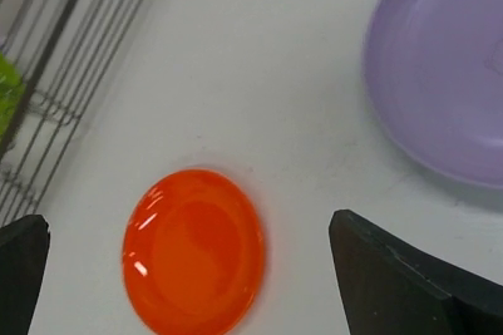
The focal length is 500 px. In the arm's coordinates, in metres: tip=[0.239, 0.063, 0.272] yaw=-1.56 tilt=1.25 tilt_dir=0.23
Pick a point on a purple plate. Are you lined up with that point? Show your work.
Purple plate: at (498, 60)
Spot straight below the gripper: (394, 275)
Gap right in the picture ~ 0.088 m
Gap up in the picture ~ 0.134 m
Picture right, in the arm's axes = (cos(yaw), sin(yaw)) = (cos(-1.56), sin(-1.56)) = (0.011, -1.000)
Picture up, in the arm's axes = (-sin(yaw), cos(yaw)) = (1.000, 0.011)
Move = gap right * picture right + gap up * picture up = 0.088 * (0.011, -1.000) + 0.134 * (1.000, 0.011) = (0.135, -0.087) m
New position = tip + move = (0.239, 0.063) + (0.135, -0.087) = (0.374, -0.024) m
Distance to move = sqrt(0.135**2 + (-0.087)**2) = 0.161 m
Lined up (within 0.02 m)? 0.161 >= 0.02, so no
